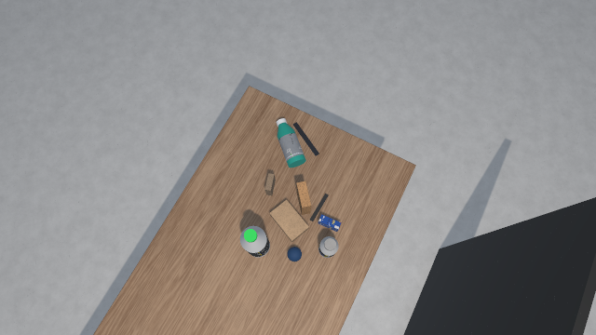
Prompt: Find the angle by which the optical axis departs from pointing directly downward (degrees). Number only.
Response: 17

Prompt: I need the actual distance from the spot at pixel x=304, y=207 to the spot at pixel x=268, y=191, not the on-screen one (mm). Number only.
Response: 126

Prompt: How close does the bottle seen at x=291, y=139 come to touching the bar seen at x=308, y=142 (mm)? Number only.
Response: 19

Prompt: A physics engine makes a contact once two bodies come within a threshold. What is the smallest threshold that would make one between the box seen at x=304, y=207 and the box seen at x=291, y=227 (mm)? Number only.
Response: 8

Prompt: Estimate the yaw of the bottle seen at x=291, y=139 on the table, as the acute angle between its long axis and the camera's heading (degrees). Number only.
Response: 20

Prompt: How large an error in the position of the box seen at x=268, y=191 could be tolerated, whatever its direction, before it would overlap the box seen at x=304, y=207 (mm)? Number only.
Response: 67

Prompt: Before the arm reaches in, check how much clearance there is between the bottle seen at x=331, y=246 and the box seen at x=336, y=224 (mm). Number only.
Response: 30

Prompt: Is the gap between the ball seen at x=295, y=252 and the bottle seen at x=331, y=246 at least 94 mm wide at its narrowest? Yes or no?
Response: No

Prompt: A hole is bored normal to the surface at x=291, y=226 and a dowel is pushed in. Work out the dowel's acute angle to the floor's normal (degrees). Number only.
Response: 0

